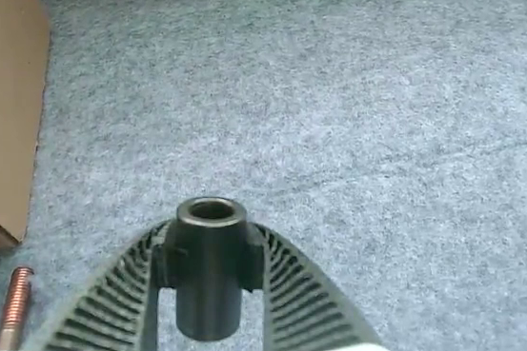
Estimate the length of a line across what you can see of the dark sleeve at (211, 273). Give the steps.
True size ~ 3.9 cm
Edges: (211, 197), (211, 341)
Size in pixels = 341 - 197 = 144 px
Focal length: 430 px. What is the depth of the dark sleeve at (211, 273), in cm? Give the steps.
Depth = focal length * true size / size in pixels = 430 * 3.9 / 144 = 11.6 cm
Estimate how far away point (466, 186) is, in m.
0.222
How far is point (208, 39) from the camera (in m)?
0.304
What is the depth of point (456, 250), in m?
0.203
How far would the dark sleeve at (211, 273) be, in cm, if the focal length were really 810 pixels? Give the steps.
Depth = focal length * true size / size in pixels = 810 * 3.9 / 144 = 21.9 cm
